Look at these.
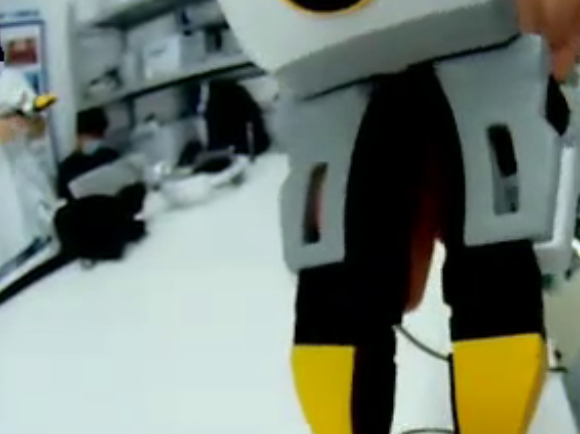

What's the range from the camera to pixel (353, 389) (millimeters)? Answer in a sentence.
Pixel (353, 389) is at a depth of 100 mm.

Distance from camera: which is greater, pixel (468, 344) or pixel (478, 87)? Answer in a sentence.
Out of pixel (468, 344) and pixel (478, 87), the one further from the camera is pixel (478, 87).

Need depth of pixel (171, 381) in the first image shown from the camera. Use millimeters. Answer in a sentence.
The scene depth at pixel (171, 381) in the first image shown is 412 mm.

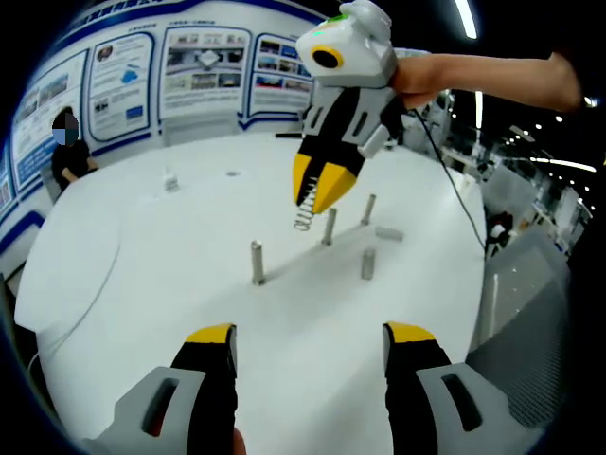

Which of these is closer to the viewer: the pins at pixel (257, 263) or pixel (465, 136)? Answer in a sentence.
Checking the pins at pixel (257, 263) against pixel (465, 136), the one with less depth is the pins at pixel (257, 263).

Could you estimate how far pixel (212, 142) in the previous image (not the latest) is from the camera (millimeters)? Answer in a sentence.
In camera coordinates, pixel (212, 142) in the previous image (not the latest) has a depth of 2428 mm.

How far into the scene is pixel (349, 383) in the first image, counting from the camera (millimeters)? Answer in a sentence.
Looking through the camera, pixel (349, 383) in the first image is about 100 mm away.

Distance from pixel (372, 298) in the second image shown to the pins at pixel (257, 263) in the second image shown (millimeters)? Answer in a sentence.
The pins at pixel (257, 263) in the second image shown and pixel (372, 298) in the second image shown sit about 143 mm from each other.

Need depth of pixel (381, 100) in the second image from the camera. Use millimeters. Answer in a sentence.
Along the camera's viewing axis, pixel (381, 100) in the second image is 135 mm out.

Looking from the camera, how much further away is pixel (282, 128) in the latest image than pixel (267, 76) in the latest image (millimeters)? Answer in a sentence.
The distance from the camera to pixel (282, 128) in the latest image exceeds that to pixel (267, 76) in the latest image by 584 mm.

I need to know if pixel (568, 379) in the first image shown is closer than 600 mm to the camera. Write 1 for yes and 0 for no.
1

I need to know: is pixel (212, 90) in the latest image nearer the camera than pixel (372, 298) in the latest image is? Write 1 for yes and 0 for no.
0

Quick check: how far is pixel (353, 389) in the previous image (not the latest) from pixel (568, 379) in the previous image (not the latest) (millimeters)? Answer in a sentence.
As the crow flies, pixel (353, 389) in the previous image (not the latest) to pixel (568, 379) in the previous image (not the latest) is 311 mm.

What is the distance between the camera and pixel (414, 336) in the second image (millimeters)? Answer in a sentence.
The distance from the camera to pixel (414, 336) in the second image comes out to 79 mm.

